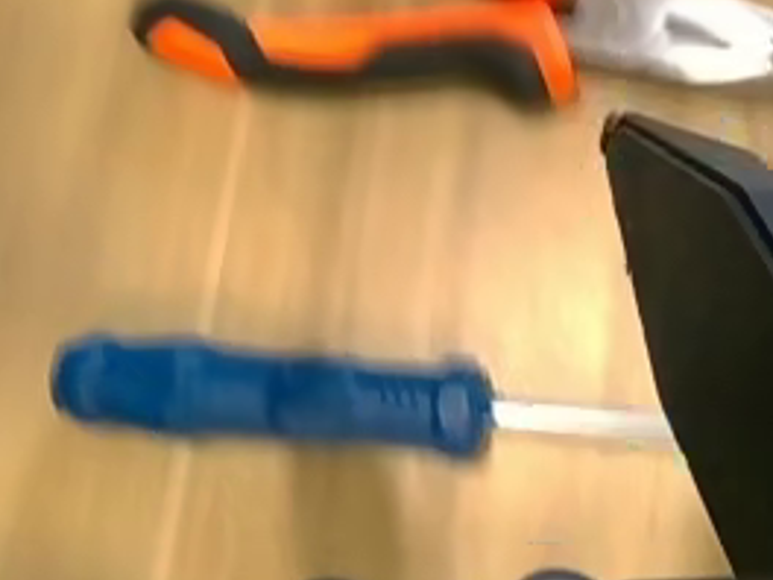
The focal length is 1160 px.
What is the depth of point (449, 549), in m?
0.215
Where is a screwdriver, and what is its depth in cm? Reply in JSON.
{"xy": [262, 402], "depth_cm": 22.3}
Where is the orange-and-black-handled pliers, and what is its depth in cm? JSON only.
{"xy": [560, 13], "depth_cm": 23.1}
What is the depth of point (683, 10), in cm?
22.2
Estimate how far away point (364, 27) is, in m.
0.234
